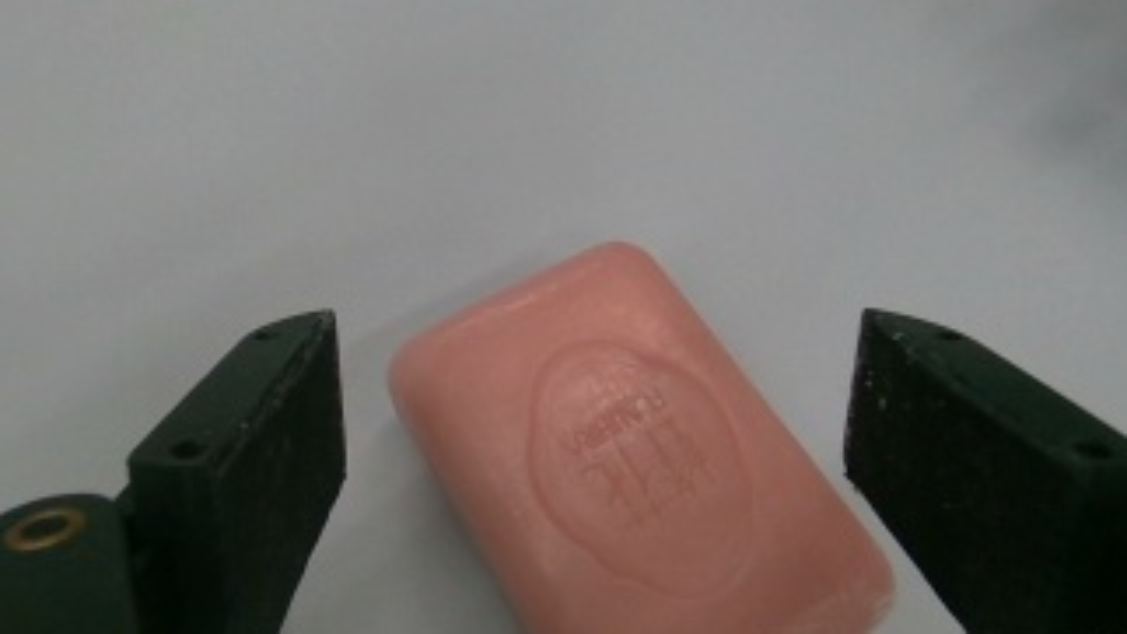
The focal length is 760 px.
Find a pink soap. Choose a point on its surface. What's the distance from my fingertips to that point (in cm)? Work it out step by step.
Where the fingertips would meet: at (579, 366), depth ≈ 11.4 cm
Pink soap: at (691, 569), depth ≈ 11.0 cm
Ahead = object depth − fingertip depth = 11.0 − 11.4 = -0.4 cm
Right of the fingertips ≈ 1.6 cm
Down from the fingertips ≈ 2.9 cm
Total distance = √(ahead² + right² + down²) = √((-0.4)² + 1.6² + 2.9²) = 3.3 cm
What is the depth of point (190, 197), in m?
0.167
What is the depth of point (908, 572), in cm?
13.8
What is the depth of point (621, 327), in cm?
12.6
